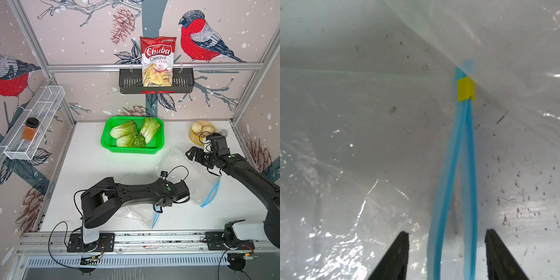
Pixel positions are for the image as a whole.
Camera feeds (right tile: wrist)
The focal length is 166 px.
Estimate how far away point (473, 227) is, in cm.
12.6
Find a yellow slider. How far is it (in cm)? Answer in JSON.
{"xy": [464, 88], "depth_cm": 11.6}
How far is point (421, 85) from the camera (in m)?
0.124
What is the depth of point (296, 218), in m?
0.143
